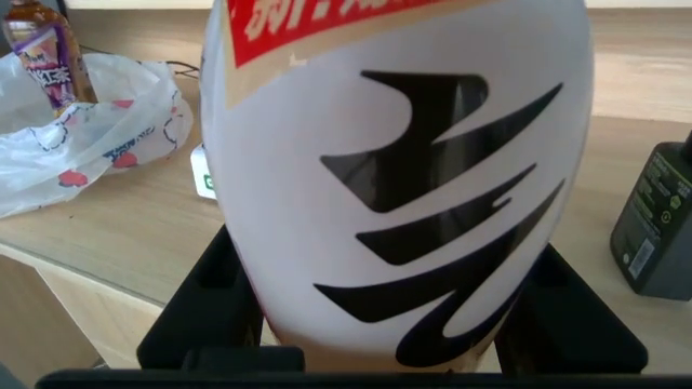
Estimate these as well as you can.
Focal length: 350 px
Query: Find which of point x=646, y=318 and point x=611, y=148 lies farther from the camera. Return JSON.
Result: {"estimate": "point x=611, y=148"}
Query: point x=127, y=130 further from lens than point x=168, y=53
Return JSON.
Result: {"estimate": false}
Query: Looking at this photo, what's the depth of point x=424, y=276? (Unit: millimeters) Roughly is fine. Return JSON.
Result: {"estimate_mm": 63}
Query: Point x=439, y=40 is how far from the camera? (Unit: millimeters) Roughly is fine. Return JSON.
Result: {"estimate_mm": 47}
